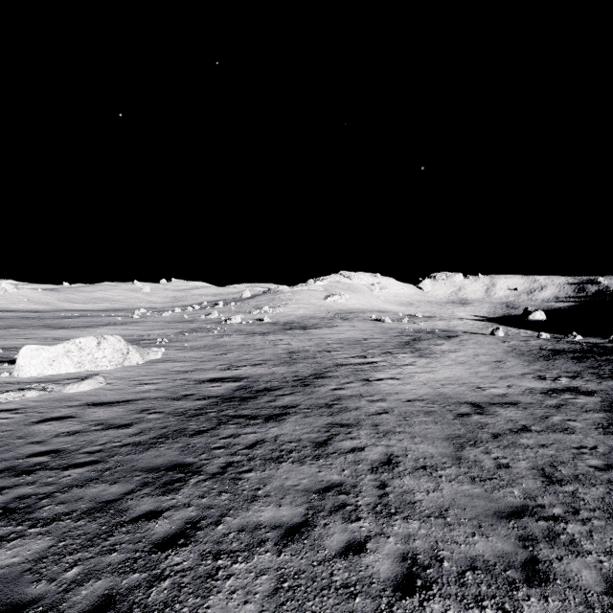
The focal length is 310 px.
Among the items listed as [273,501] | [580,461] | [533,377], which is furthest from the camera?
[533,377]

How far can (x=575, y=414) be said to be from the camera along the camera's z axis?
13.3m

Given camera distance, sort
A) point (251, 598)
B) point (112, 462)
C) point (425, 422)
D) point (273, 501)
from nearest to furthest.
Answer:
point (251, 598) → point (273, 501) → point (112, 462) → point (425, 422)

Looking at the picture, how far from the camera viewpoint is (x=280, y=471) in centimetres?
809

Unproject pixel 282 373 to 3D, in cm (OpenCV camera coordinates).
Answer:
(-164, 446, 2055)

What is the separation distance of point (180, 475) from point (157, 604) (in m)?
3.63

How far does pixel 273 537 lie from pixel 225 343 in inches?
1127

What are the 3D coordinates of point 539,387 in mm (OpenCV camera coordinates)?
(13590, 4716, 17859)

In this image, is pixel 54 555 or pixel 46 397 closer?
pixel 54 555

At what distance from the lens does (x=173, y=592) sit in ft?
14.9

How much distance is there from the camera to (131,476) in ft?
25.3

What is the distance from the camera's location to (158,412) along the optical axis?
1257 centimetres

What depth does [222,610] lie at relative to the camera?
430cm

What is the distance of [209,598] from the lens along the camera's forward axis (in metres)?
4.47

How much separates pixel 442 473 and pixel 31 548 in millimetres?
9003

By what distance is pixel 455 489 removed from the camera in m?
7.53

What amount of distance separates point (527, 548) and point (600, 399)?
14812 mm

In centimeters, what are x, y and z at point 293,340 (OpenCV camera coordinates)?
(-148, 388, 3497)

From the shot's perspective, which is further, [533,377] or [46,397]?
[533,377]

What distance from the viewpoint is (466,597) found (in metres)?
4.60

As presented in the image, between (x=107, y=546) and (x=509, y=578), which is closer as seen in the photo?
(x=509, y=578)

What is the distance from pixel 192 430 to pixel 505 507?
9.31m

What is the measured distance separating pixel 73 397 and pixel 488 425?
1794 centimetres
